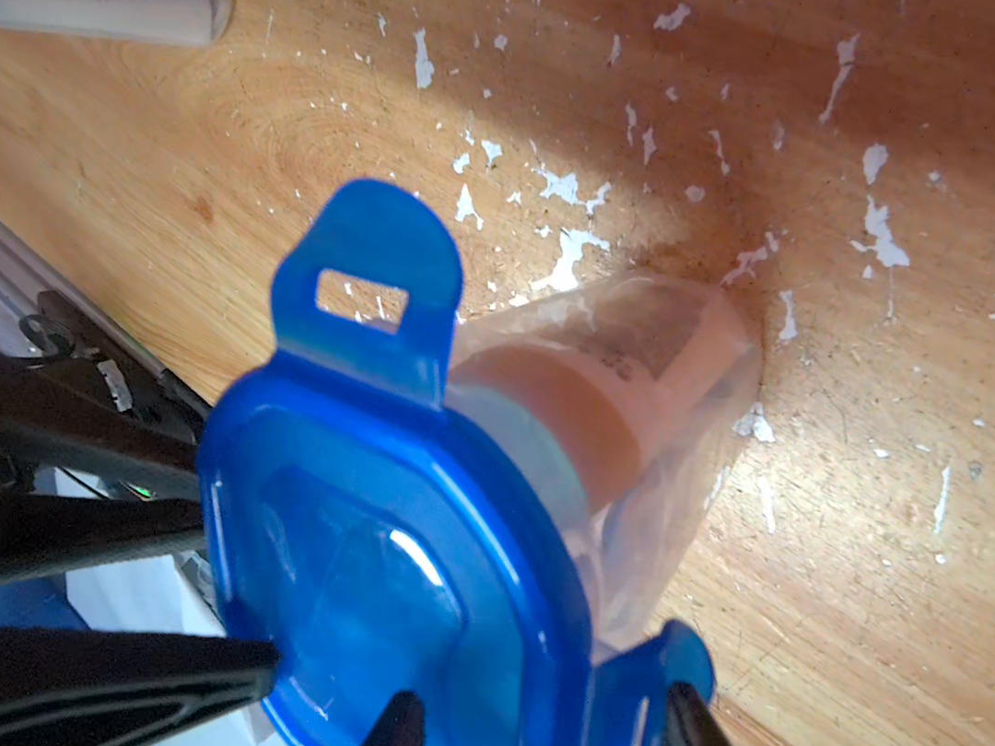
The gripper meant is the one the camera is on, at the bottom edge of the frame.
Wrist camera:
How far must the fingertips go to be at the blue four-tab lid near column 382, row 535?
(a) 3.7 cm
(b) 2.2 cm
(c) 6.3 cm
a
